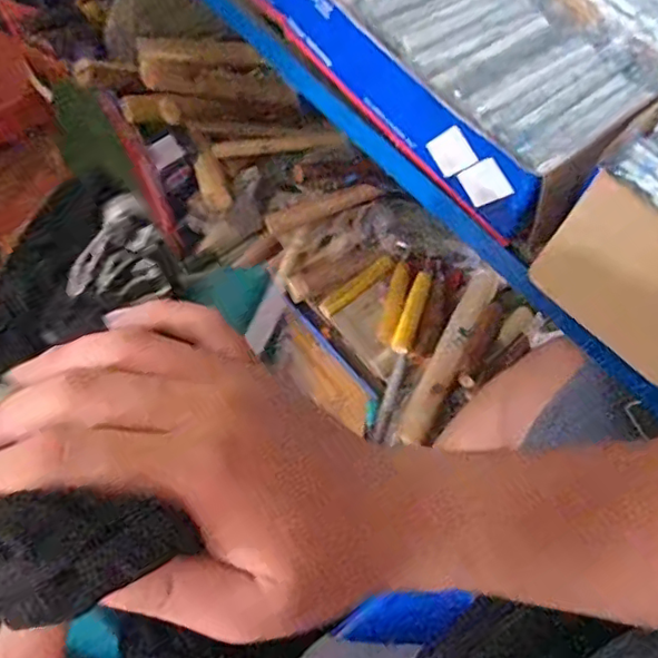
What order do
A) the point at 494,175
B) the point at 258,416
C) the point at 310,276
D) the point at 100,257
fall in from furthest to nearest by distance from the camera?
the point at 310,276, the point at 494,175, the point at 100,257, the point at 258,416

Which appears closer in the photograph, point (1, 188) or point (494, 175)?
point (494, 175)

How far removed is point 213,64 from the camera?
3.318 ft

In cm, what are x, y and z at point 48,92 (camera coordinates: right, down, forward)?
(-58.4, -49.4, 136.6)

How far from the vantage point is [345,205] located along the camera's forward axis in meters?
1.041

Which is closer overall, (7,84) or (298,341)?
(298,341)

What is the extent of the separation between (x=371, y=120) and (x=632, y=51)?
0.206 metres

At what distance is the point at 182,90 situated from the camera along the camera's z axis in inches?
39.99

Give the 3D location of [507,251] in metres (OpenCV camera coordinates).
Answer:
(0.136, -0.059, 0.475)

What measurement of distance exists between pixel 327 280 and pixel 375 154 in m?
0.504

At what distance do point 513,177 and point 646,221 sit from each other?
0.090m

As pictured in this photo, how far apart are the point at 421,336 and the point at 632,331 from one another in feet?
2.001

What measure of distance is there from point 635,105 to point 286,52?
0.299 meters

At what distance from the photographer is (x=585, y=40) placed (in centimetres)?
46.6

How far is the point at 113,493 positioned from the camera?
18.8 cm

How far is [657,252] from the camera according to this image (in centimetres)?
39.6

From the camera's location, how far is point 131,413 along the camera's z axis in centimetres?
21.7

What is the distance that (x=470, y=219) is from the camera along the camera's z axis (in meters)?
0.490

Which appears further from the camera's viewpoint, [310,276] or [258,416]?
[310,276]

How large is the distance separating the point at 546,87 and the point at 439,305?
58.6 cm

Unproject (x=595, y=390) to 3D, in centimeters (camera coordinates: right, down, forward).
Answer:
(25.2, 5.8, 58.7)

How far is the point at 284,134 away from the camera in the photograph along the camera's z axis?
1.062 m

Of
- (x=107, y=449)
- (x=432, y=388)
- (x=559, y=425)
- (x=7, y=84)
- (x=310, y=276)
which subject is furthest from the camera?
(x=7, y=84)
